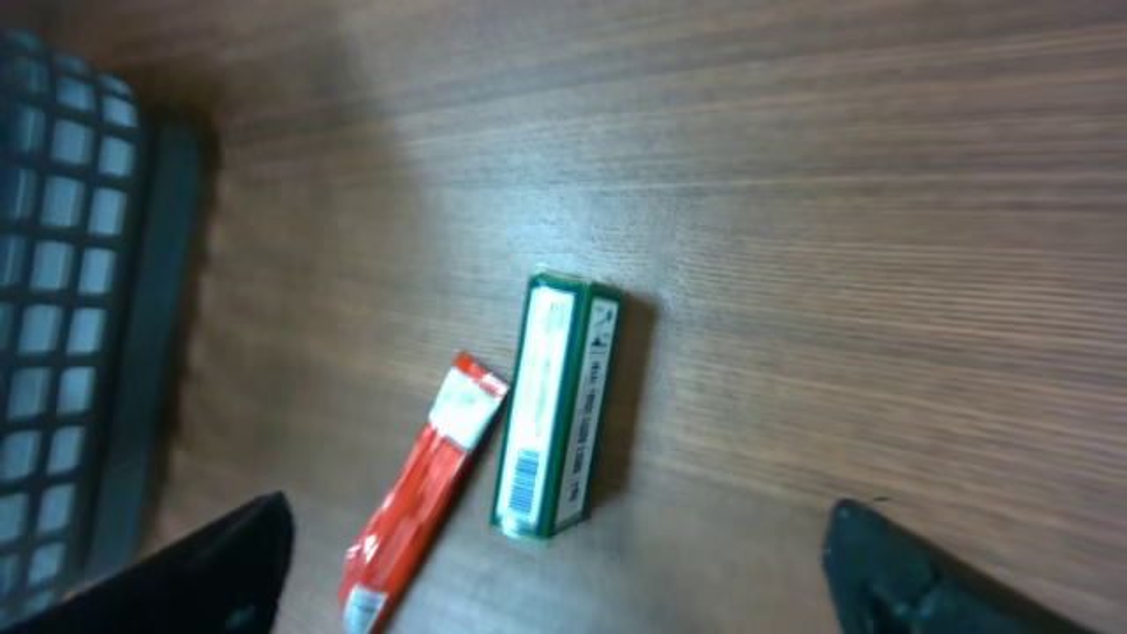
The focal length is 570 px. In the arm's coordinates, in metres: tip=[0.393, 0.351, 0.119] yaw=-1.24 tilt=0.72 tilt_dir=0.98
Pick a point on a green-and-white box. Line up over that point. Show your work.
Green-and-white box: at (573, 307)
Spot straight below the gripper: (723, 454)
Error right in the picture ≈ -0.042 m
Error up in the picture ≈ 0.050 m
Picture right, in the arm's axes = (cos(yaw), sin(yaw)) = (cos(-1.24), sin(-1.24)) = (0.325, -0.946)
Picture up, in the arm's axes = (-sin(yaw), cos(yaw)) = (0.946, 0.325)
Move = error right * picture right + error up * picture up = -0.042 * (0.325, -0.946) + 0.050 * (0.946, 0.325) = (0.034, 0.056) m
Target = tip + move = (0.393, 0.351) + (0.034, 0.056) = (0.427, 0.407) m
Length of the move = sqrt(0.034^2 + 0.056^2) = 0.066 m
Lined up before the move (within 0.02 m)? 0.066 >= 0.02, so no
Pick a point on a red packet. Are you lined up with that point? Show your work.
Red packet: at (384, 553)
Spot straight below the gripper: (723, 454)
Error right in the picture ≈ -0.148 m
Error up in the picture ≈ -0.051 m
Picture right, in the arm's axes = (cos(yaw), sin(yaw)) = (cos(-1.24), sin(-1.24)) = (0.325, -0.946)
Picture up, in the arm's axes = (-sin(yaw), cos(yaw)) = (0.946, 0.325)
Move = error right * picture right + error up * picture up = -0.148 * (0.325, -0.946) + (-0.051) * (0.946, 0.325) = (-0.096, 0.123) m
Target = tip + move = (0.393, 0.351) + (-0.096, 0.123) = (0.297, 0.474) m
Length of the move = sqrt((-0.096)^2 + 0.123^2) = 0.156 m
Lined up (within 0.02 m)? 0.156 >= 0.02, so no
